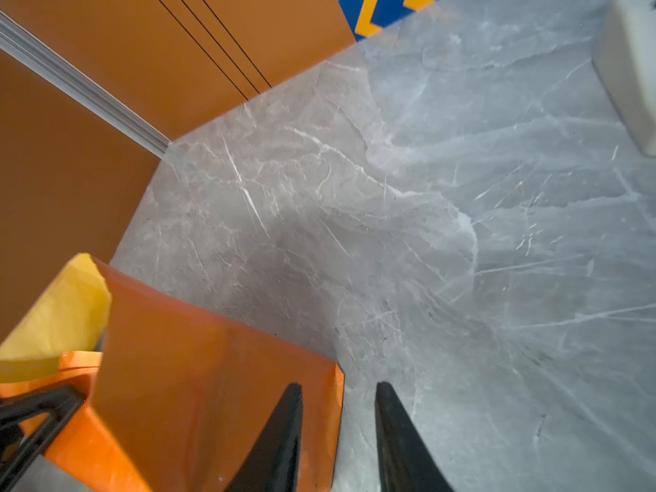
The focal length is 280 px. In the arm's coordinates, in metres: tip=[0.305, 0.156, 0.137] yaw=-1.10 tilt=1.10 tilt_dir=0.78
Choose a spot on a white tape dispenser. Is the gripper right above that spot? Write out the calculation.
White tape dispenser: pixel (645, 79)
Going straight down, the gripper lands at: (435, 410)
Offset right in the picture ≈ 0.171 m
Offset up in the picture ≈ 0.168 m
Picture right, in the arm's axes = (cos(yaw), sin(yaw)) = (cos(-1.10), sin(-1.10)) = (0.454, -0.891)
Picture up, in the arm's axes = (-sin(yaw), cos(yaw)) = (0.891, 0.454)
Move = offset right × picture right + offset up × picture up = 0.171 × (0.454, -0.891) + 0.168 × (0.891, 0.454) = (0.227, -0.076) m
New position = tip + move = (0.305, 0.156) + (0.227, -0.076) = (0.532, 0.080) m
Length of the move = √(0.227² + (-0.076)²) = 0.239 m
Lined up (within 0.02 m)? 0.239 ≥ 0.02, so no
